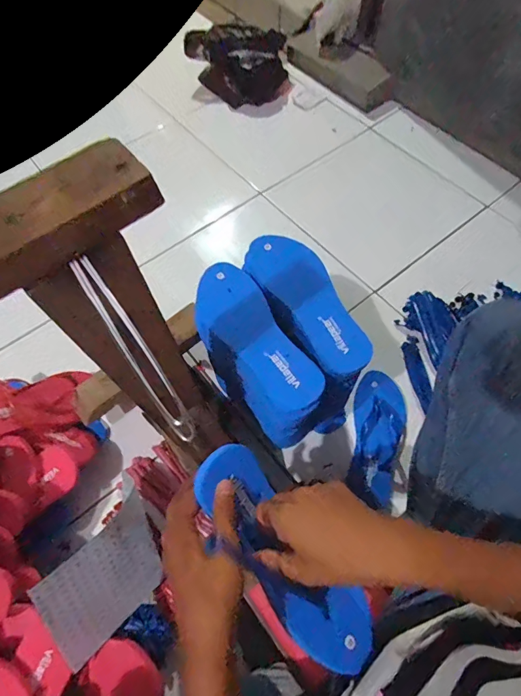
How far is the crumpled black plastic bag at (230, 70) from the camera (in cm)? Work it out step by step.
Opposite edges: (183, 44), (285, 44)
Real size ≈ 30.0 cm
Size in pixels = 285 − 183 = 102 px
Focal length ≈ 400 px
Distance = focal length × real size / size in pixels = 400 × 30.0 / 102 = 117.6 cm
